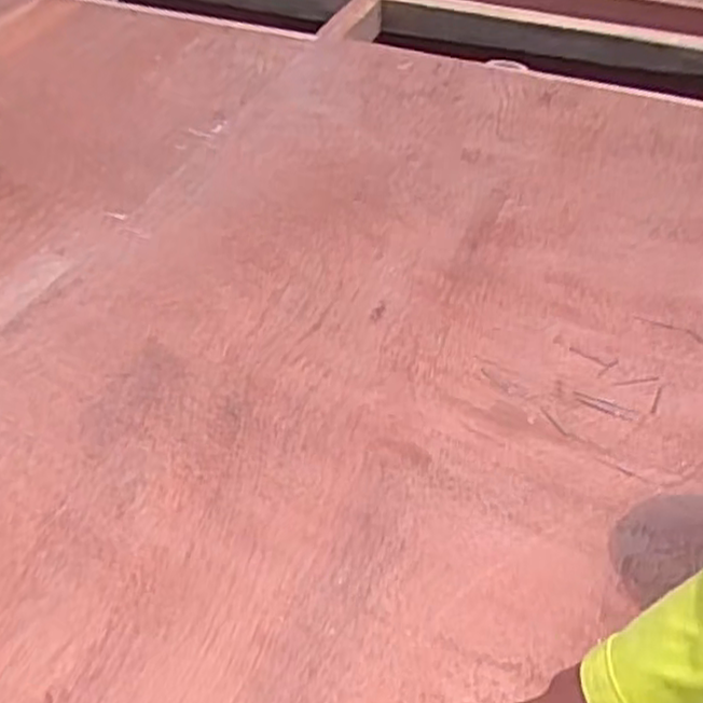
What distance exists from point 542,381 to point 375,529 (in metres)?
0.26

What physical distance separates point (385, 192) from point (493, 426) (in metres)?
0.43

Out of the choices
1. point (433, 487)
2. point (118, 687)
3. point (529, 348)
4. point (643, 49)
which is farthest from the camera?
point (643, 49)

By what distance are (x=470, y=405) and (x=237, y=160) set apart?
0.54m

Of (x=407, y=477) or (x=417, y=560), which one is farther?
(x=407, y=477)

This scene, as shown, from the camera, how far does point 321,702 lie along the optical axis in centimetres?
52.7

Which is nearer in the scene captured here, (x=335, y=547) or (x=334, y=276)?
(x=335, y=547)

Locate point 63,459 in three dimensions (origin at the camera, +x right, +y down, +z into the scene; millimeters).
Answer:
(-262, 100, 684)

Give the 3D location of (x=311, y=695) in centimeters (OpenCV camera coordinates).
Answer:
(-2.9, 24.7, 53.0)

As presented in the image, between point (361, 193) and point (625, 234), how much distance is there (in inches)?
13.78

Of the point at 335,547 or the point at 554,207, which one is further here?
the point at 554,207

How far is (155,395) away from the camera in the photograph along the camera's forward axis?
741 millimetres

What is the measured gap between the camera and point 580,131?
1224mm

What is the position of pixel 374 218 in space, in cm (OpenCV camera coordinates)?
(2.9, -16.8, 98.9)

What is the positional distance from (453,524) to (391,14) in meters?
1.26

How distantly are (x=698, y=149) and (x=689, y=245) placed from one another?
27.0 cm

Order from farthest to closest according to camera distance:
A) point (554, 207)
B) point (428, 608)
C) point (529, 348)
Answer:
point (554, 207) → point (529, 348) → point (428, 608)

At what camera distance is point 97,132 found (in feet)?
3.75

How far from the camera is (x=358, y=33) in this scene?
59.24 inches

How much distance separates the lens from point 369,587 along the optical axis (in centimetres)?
59.8

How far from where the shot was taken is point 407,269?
0.92 m

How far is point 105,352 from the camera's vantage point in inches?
30.88

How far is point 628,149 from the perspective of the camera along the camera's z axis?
3.847ft
